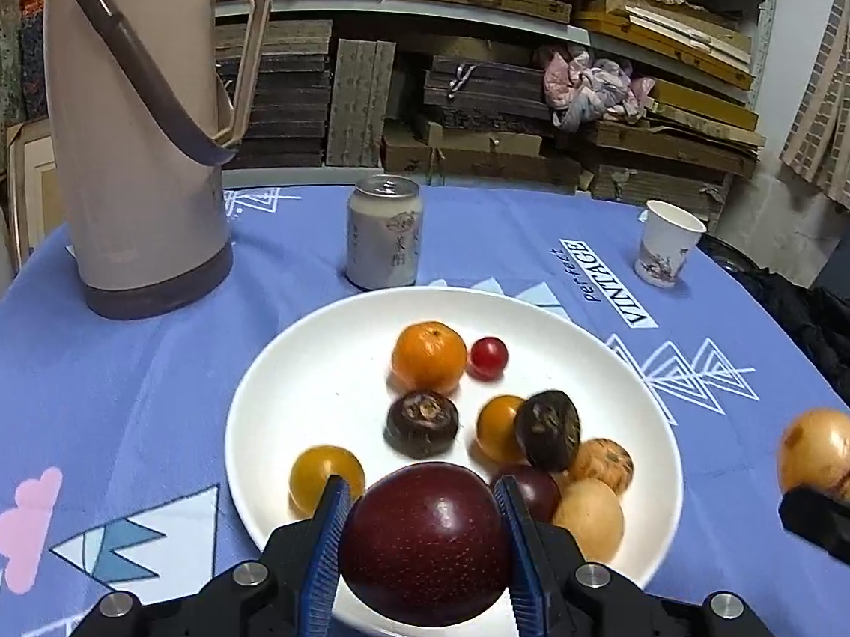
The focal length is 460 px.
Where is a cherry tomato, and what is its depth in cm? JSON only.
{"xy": [488, 358], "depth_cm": 30.2}
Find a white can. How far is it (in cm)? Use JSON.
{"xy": [385, 233], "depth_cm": 35.5}
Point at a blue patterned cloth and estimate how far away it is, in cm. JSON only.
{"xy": [84, 385], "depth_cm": 27.3}
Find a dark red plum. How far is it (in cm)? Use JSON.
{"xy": [426, 545], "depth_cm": 8.9}
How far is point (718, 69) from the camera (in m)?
1.047
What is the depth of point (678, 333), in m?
0.402
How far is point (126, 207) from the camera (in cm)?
28.2
